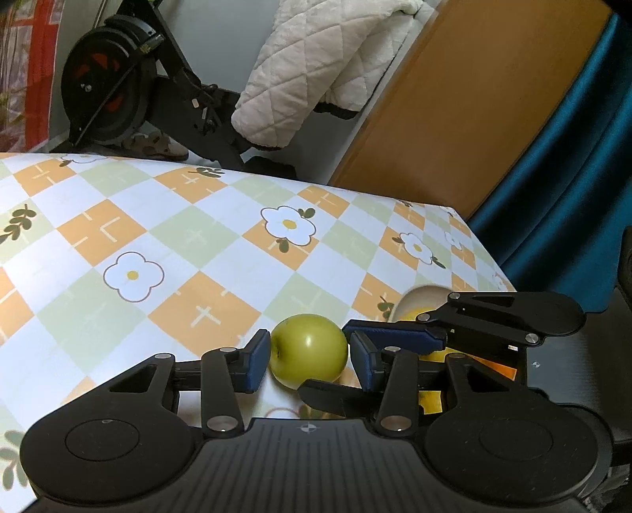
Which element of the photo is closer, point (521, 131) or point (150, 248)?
point (150, 248)

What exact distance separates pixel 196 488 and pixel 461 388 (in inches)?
2.68

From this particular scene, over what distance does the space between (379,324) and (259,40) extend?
1107 mm

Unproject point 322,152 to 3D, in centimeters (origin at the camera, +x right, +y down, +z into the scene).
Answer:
(5.3, -45.3, 111.2)

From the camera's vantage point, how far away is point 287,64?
20.13 inches

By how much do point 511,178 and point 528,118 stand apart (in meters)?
0.139

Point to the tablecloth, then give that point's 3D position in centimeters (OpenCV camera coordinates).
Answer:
(189,245), at (-9.0, -1.7, 21.2)

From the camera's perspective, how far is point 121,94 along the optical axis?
27.59 inches

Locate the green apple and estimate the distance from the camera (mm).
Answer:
(308,351), 150 mm

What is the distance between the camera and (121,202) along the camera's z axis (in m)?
0.206

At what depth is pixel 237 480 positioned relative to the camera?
4.0cm

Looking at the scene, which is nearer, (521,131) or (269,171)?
(521,131)

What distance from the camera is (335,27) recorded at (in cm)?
45.2

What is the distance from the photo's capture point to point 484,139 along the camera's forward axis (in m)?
0.468

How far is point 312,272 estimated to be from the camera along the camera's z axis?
0.825ft

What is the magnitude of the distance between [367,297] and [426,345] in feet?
0.377

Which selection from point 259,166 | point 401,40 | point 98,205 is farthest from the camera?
point 259,166

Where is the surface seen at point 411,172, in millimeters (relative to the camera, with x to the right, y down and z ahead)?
(206, -190, 548)

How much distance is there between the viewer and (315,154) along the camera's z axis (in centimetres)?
112.2
